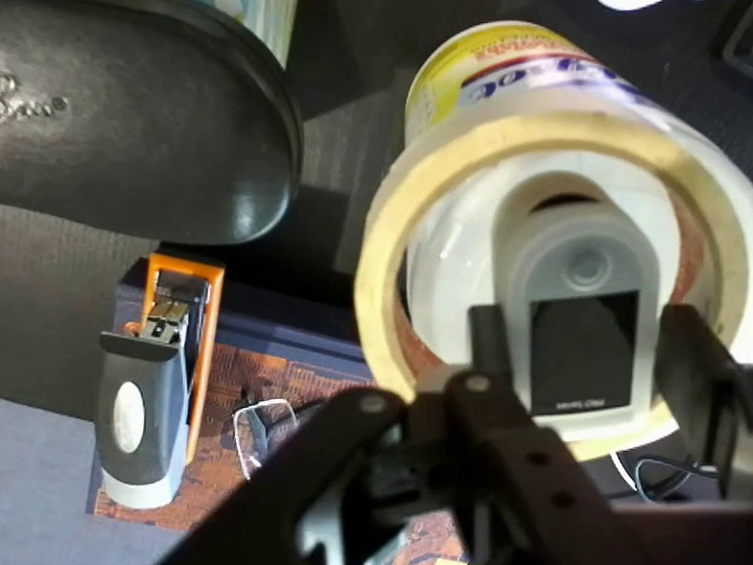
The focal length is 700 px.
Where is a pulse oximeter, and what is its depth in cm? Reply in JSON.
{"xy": [577, 323], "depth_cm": 16.1}
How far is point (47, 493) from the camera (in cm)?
84.3
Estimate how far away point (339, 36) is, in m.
0.36
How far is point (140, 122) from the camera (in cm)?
20.7
